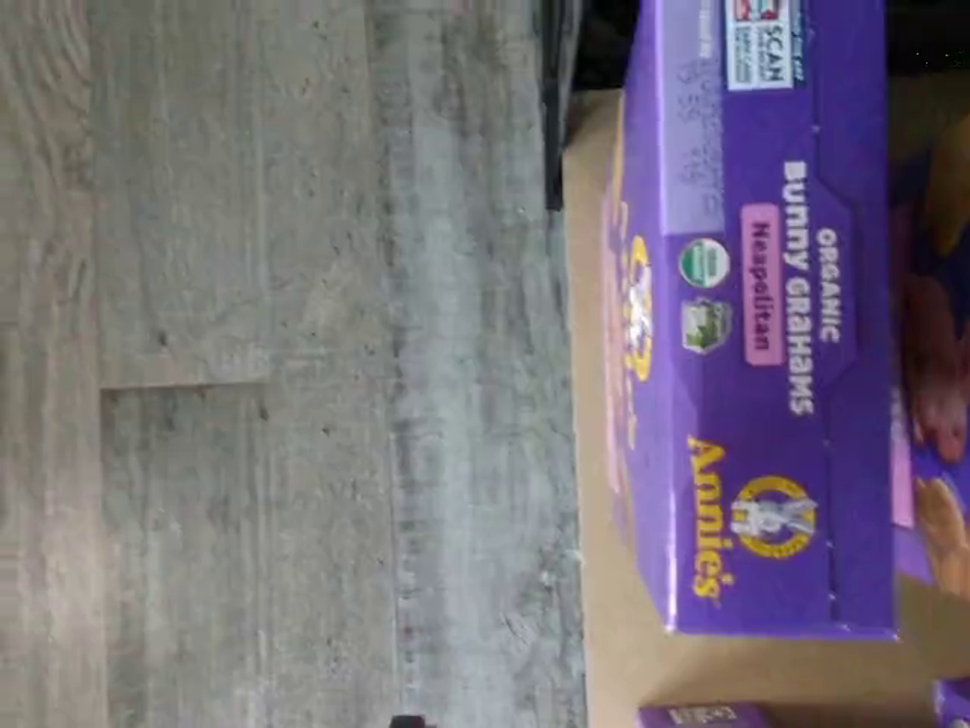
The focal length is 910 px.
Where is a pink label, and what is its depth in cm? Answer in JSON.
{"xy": [760, 219], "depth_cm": 18.1}
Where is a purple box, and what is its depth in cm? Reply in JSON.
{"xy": [931, 190], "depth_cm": 27.8}
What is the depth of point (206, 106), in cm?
46.5
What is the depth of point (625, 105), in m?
0.249
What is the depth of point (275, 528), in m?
0.451
